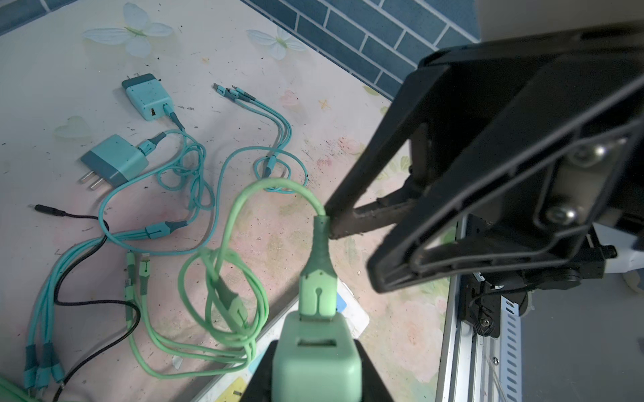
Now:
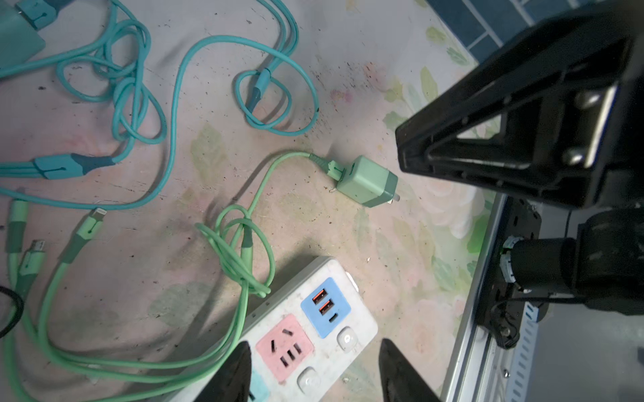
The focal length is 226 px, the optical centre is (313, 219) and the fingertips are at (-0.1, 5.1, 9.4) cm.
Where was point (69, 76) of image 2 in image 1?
[160, 178]
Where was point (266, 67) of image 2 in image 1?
[273, 154]
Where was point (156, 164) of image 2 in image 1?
[208, 222]
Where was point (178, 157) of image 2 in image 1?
[221, 216]
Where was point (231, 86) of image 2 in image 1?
[252, 168]
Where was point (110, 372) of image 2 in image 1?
[189, 354]
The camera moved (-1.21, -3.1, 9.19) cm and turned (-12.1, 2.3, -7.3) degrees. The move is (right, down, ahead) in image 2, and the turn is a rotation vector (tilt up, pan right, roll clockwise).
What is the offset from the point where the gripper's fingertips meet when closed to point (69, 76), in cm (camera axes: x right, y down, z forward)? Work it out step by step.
Match in image 1: (160, 178)
Lens distortion: small
Without the rotation = (160, 178) rotated by (12.1, -2.3, 7.3) degrees = (145, 101)
Disparity in x = 145 - 69 = 76 px
Pixels from centre = 145 - 313 = -168 px
Depth = (focal length * move right - pixels from centre * move ahead) / disparity = (226 * (-1.21) - (-168) * 9.19) / 76 = (-273.46 - (-1543.92)) / 76 = 1270.46 / 76 = 16.7 cm
Right of the camera: about -17.9 cm
Down from the camera: about -10.0 cm
From the fingertips = (right, down, depth) - fingertips = (-17.9, -10.0, 16.7) - (-0.1, 5.1, 9.4) = (-17.8, -15.1, 7.3) cm
Is that point where the fingertips would close? no
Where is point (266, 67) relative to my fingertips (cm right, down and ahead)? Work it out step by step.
Match in image 1: (273, 154)
Lens distortion: small, but non-square pixels can throw off triangulation
Depth by eye: about 20.8 cm
Right of the camera: about -4.4 cm
Down from the camera: about -13.1 cm
From the fingertips = (right, down, depth) - fingertips = (-4.4, -13.1, 20.8) - (-0.1, 5.1, 9.4) = (-4.3, -18.2, 11.4) cm
Is that point where the fingertips would close? no
